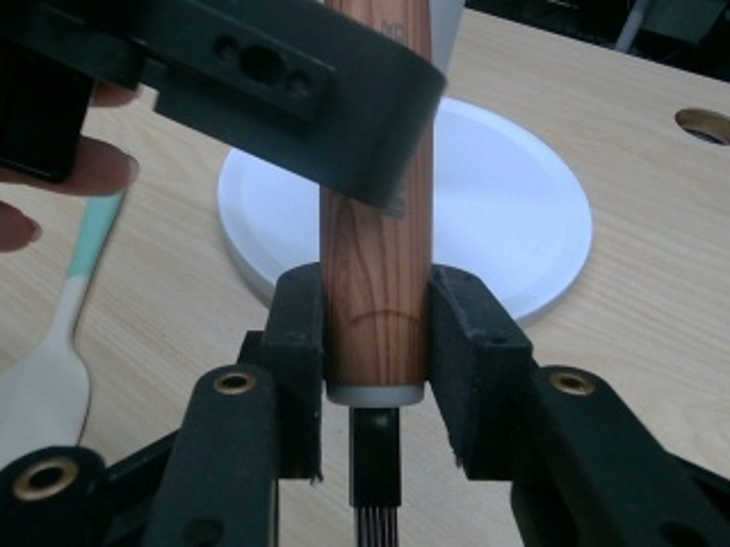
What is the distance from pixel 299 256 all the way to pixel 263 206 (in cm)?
4.2

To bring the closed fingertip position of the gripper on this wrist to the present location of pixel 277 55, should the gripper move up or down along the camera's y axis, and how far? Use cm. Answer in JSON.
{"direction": "up", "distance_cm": 3.6}

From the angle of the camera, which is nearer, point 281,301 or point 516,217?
point 281,301

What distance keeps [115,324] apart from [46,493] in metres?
0.187

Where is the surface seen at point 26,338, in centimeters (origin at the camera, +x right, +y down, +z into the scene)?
(-15.1, 2.9, 21.1)

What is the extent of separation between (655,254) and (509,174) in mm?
90

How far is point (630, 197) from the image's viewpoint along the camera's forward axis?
315mm

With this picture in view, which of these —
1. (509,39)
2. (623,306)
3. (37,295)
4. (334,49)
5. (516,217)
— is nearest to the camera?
(334,49)

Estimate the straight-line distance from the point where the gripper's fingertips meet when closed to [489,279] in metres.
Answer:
0.144

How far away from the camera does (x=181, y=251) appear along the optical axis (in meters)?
0.253

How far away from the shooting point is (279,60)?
66mm

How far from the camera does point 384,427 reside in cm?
8.5

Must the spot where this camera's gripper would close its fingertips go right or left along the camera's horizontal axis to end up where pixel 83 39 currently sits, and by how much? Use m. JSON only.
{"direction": "left", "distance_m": 0.036}

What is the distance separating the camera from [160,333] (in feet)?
0.719

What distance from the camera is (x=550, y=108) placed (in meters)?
0.380

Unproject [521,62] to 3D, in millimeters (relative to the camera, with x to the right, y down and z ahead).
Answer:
(131, -178, 426)

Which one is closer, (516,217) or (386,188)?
(386,188)

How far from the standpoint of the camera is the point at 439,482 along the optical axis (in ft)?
0.619

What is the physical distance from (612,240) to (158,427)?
0.253 metres

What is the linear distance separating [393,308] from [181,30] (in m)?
0.051

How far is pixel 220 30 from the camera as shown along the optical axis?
6.3 centimetres

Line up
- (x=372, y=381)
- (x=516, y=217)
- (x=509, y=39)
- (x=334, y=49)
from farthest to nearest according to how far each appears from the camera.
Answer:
(x=509, y=39)
(x=516, y=217)
(x=372, y=381)
(x=334, y=49)

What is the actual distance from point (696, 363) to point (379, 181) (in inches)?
9.14

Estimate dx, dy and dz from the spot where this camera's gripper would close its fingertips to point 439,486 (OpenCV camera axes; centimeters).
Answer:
(2.6, 7.4, 7.5)

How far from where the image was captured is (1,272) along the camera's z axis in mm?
233

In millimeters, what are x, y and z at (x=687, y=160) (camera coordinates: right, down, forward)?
(217, -76, 348)

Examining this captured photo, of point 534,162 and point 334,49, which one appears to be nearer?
point 334,49
